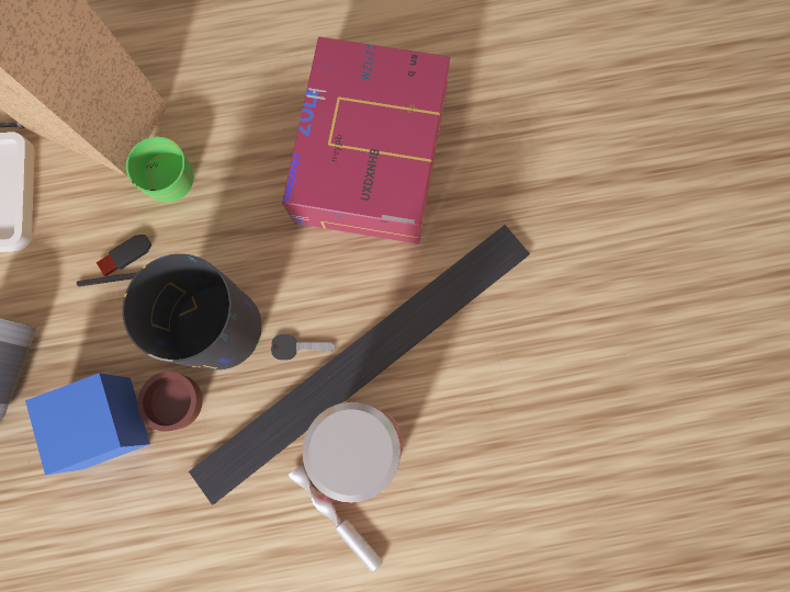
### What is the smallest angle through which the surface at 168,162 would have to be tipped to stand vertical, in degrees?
90

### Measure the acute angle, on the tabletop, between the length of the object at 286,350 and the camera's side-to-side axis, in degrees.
0

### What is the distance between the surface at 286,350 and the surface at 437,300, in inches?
5

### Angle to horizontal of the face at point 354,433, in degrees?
0

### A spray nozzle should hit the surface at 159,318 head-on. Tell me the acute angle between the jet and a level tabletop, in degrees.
1

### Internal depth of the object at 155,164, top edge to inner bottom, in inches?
1

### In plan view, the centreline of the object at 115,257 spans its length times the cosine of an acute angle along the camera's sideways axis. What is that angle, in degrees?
34

